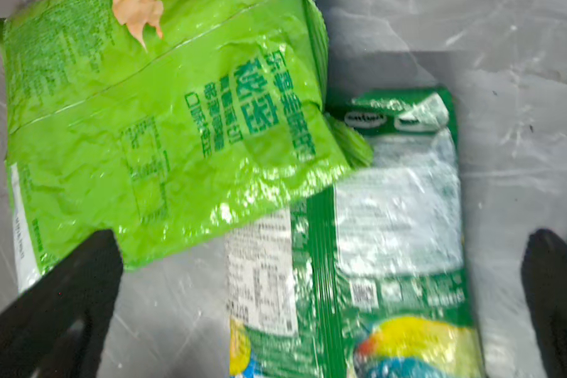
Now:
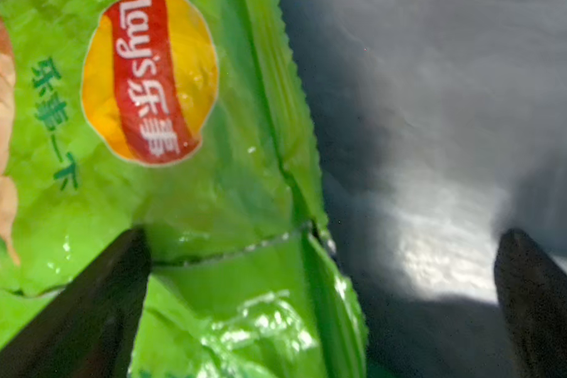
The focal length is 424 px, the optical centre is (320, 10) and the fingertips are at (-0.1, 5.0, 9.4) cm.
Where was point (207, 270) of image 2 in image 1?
[260, 6]
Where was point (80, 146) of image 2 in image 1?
out of view
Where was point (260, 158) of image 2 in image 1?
out of view
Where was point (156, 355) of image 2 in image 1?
[230, 63]
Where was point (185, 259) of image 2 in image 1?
[250, 4]
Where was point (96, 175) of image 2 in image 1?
out of view
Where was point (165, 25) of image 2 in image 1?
out of view
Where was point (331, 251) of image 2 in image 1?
[313, 3]
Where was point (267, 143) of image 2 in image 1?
out of view
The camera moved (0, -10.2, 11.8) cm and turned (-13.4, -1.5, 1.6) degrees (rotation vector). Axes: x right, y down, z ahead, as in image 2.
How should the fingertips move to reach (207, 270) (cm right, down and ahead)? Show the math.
Match in image 1: (260, 6)
Lens distortion: small
Without the rotation = (260, 6) rotated by (13.4, 1.5, -1.6) degrees = (268, -93)
Parallax in y = -93 - 270 = -363 px
Pixels from centre = -93 - 10 = -103 px
Depth = (focal length * move down - pixels from centre * move ahead) / parallax = (424 * (-10.2) - (-103) * 11.8) / (-363) = (-4324.8 - (-1215.4)) / (-363) = -3109.4 / (-363) = 8.6 cm
Right of the camera: about -2.3 cm
Down from the camera: about 4.9 cm
Offset = (right, down, depth) - fingertips = (-2.3, 4.9, 8.6) - (-0.1, 5.0, 9.4) = (-2.2, -0.1, -0.8) cm
Between the fingers? maybe
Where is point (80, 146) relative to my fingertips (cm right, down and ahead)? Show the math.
Match in image 1: out of view, so can't triangulate
Depth: about 10.6 cm
Right of the camera: about -6.0 cm
Down from the camera: about 3.2 cm
Offset = (right, down, depth) - fingertips = (-6.0, 3.2, 10.6) - (-0.1, 5.0, 9.4) = (-5.9, -1.8, 1.2) cm
Between the fingers? no
